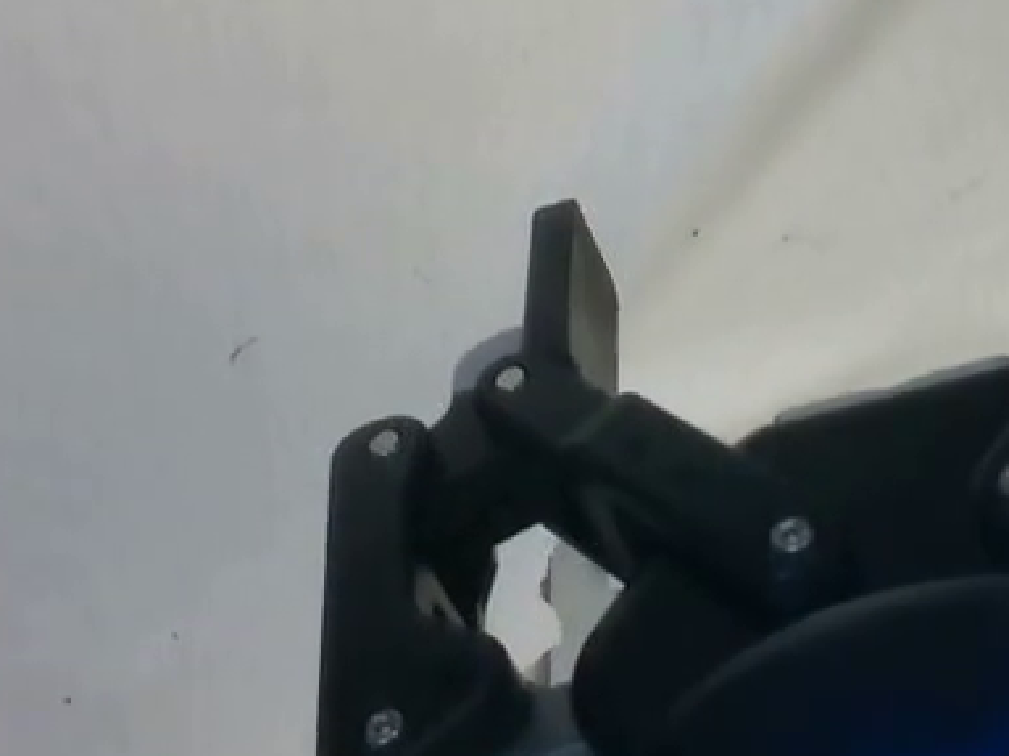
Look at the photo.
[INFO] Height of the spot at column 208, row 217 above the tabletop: 0.0 cm.
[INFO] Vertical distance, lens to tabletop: 54.6 cm.
